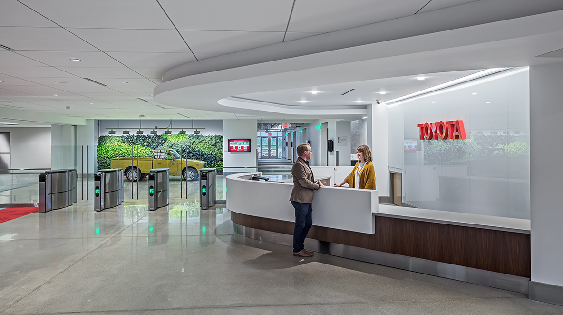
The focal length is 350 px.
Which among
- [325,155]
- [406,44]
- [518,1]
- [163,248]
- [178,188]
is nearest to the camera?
[518,1]

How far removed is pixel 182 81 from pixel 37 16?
2.00 metres

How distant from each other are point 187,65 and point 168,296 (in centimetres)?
312

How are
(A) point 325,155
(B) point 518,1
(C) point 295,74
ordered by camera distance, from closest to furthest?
(B) point 518,1 → (C) point 295,74 → (A) point 325,155

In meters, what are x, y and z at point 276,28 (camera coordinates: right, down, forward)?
(-0.05, -1.30, 3.52)

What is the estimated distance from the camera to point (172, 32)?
3623mm

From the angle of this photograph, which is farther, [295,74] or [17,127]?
[17,127]

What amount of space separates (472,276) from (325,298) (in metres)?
1.71

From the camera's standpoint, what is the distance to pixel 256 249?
5.12 metres

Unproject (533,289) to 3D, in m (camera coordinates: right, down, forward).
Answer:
(2.47, 1.29, 3.41)

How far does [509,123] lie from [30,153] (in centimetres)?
2168

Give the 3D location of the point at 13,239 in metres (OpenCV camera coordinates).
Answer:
(-4.37, 1.34, 5.68)

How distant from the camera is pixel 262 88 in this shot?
5.05 m

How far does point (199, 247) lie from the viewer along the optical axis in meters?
5.21

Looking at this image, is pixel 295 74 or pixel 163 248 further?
pixel 163 248

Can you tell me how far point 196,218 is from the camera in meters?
7.41

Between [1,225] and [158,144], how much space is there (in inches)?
431

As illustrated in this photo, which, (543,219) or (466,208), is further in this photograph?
(466,208)

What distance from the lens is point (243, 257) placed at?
4.74 m

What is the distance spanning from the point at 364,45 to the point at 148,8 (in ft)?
6.55

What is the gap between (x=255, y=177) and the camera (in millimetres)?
6730

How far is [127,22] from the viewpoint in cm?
332

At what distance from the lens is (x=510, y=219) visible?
154 inches
